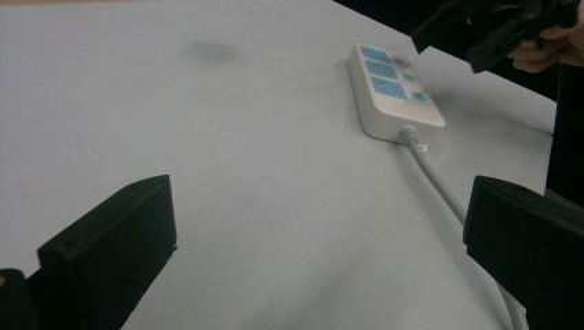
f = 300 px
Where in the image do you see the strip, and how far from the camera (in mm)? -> (393,94), 291 millimetres
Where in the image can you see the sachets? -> No sachets in view.
